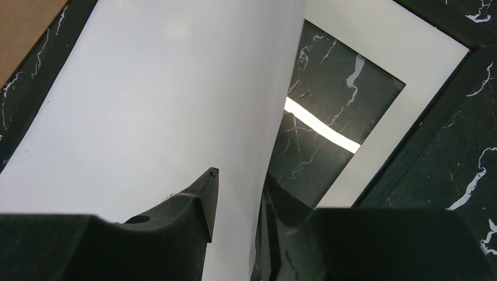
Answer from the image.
Query: Should the hand be moved left or right to match up with the white sheet near <166, 96>?
Result: Left.
Query: How far does the TCP still need to travel forward to reach the level of the white sheet near <166, 96>? A rough figure will do.
Result: 11 cm.
